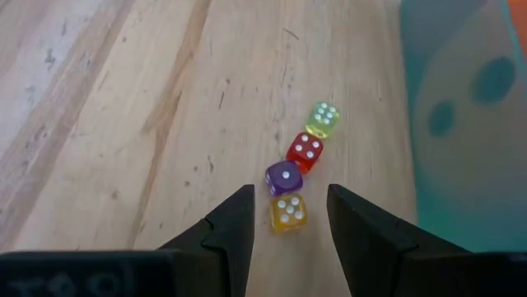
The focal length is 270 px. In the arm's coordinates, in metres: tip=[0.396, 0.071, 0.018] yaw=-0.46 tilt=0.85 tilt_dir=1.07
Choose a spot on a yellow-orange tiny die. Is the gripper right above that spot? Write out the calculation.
Yellow-orange tiny die: at (287, 212)
Going straight down, the gripper lands at: (288, 205)
Error right in the image ~ -0.001 m
Error up in the image ~ -0.003 m
Image right, in the arm's axes = (cos(yaw), sin(yaw)) = (cos(-0.46), sin(-0.46)) = (0.896, -0.444)
Image up, in the arm's axes = (-sin(yaw), cos(yaw)) = (0.444, 0.896)
Move = error right * image right + error up * image up = -0.001 * (0.896, -0.444) + (-0.003) * (0.444, 0.896) = (-0.002, -0.002) m
Target = tip + move = (0.396, 0.071) + (-0.002, -0.002) = (0.394, 0.069) m
Length of the move = sqrt((-0.002)**2 + (-0.002)**2) = 0.003 m
Lined up (within 0.02 m)? 0.003 < 0.02, so yes
